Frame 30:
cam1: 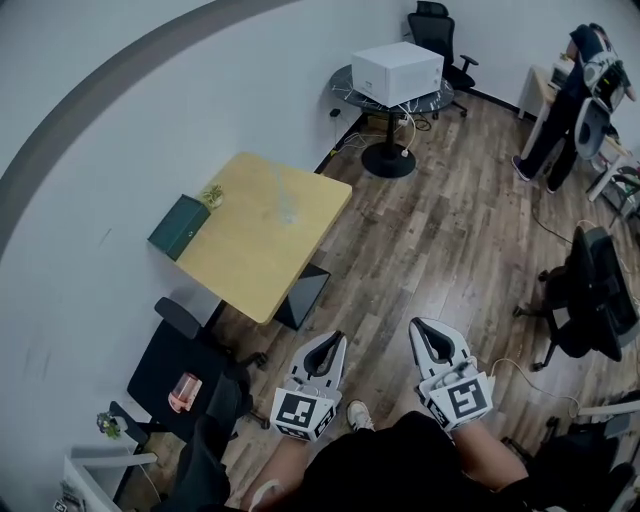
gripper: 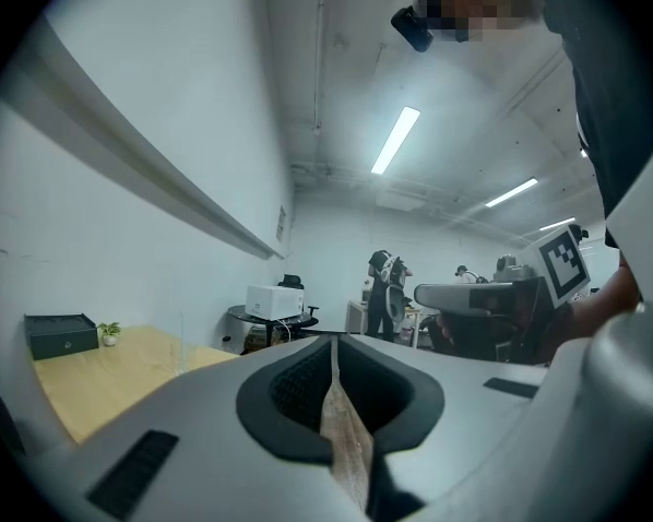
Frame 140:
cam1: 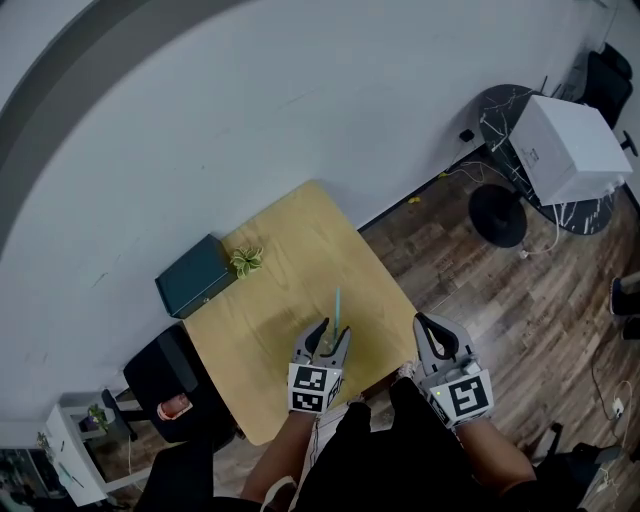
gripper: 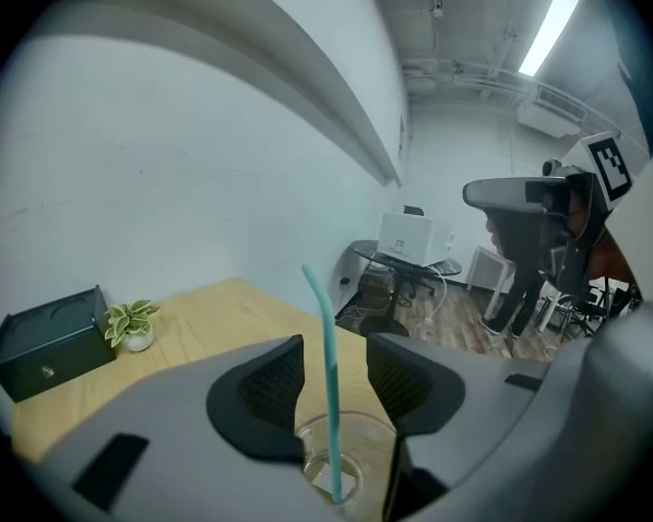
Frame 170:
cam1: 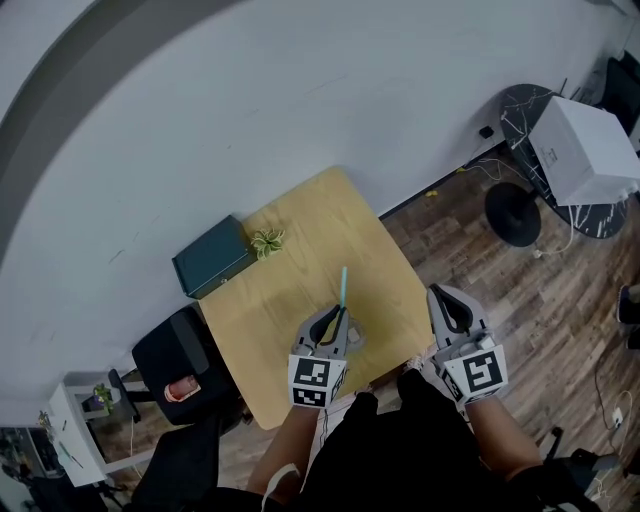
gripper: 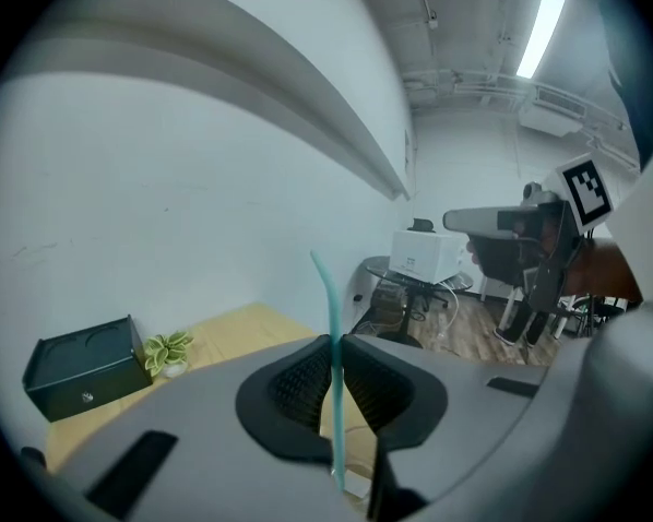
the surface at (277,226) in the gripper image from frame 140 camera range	0.60 m
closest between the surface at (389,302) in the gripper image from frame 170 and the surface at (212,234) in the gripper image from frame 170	the surface at (212,234) in the gripper image from frame 170
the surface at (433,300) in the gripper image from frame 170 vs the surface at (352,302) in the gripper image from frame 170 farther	the surface at (433,300) in the gripper image from frame 170
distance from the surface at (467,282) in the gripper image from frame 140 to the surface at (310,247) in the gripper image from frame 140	2.81 m
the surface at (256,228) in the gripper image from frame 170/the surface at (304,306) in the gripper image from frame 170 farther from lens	the surface at (304,306) in the gripper image from frame 170
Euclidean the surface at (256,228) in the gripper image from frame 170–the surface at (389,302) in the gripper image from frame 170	1.56 m
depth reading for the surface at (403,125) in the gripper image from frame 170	1.39 m
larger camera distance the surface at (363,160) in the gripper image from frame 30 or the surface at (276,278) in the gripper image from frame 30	the surface at (276,278) in the gripper image from frame 30
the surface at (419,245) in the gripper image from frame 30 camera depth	3.54 m
